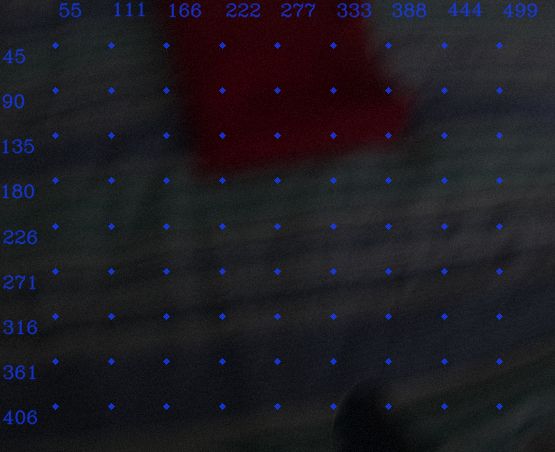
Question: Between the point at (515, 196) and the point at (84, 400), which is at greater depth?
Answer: Farther: the point at (515, 196)

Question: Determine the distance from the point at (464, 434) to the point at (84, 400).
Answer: approx 229mm

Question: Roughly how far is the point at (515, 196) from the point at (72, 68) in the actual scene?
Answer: About 407mm, straight-line.

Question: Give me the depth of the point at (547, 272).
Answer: Looks like 366mm.

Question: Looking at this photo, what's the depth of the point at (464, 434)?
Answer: Estimated at 277mm.

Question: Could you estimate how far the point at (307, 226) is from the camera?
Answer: Maybe 354mm.

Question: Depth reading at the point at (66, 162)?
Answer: Looks like 369mm.

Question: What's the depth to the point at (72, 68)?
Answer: Maybe 429mm.

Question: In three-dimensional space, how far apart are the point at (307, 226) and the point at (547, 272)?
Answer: Estimated: 200mm.

